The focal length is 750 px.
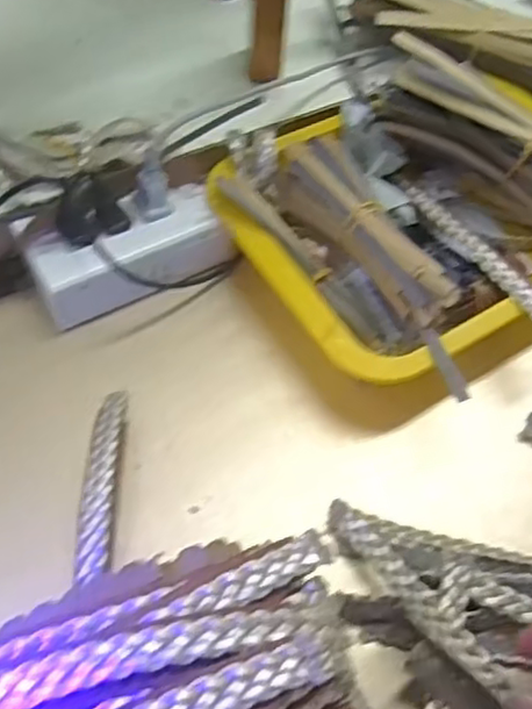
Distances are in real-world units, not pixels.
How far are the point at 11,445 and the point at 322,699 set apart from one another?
250mm

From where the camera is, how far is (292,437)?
433mm

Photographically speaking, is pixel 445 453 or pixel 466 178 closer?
pixel 445 453

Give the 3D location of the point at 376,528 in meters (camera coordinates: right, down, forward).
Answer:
(0.058, 0.091, 0.397)

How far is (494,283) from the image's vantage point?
44.4 cm

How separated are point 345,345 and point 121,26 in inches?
13.43

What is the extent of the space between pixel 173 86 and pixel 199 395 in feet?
0.831

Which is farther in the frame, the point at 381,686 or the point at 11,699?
the point at 381,686

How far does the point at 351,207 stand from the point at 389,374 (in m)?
0.113

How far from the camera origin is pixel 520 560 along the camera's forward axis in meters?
0.382

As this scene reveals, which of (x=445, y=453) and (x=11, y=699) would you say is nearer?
(x=11, y=699)

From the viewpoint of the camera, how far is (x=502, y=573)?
14.73 inches

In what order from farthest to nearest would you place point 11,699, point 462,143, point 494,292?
point 462,143 > point 494,292 > point 11,699

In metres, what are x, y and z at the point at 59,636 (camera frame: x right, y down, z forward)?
(-0.067, 0.092, 0.251)

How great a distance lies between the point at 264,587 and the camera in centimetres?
26.7

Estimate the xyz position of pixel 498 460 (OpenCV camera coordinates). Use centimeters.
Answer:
(13.3, 6.1, 43.0)

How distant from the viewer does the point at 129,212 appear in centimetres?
47.2

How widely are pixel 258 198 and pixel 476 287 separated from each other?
147 mm

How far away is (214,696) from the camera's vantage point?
22.9 centimetres

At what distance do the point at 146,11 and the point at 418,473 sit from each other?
0.422m

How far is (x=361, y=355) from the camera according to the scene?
414 mm

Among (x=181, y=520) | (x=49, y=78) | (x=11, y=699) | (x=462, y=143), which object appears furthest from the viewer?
(x=49, y=78)

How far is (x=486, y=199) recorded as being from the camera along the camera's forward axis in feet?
1.708
